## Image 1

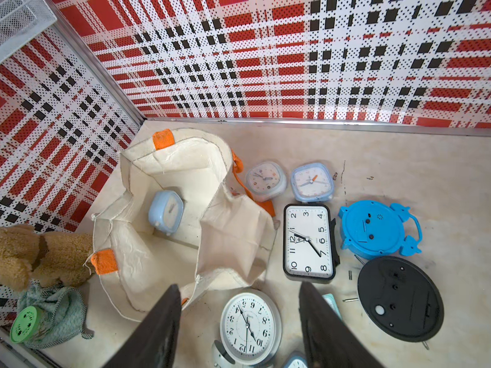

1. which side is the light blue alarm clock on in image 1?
Left.
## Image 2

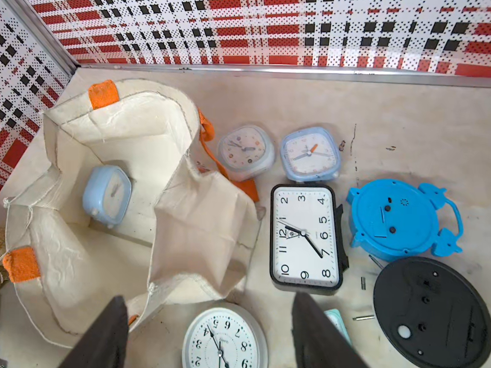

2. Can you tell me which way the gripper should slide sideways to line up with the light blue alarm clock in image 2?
Left.
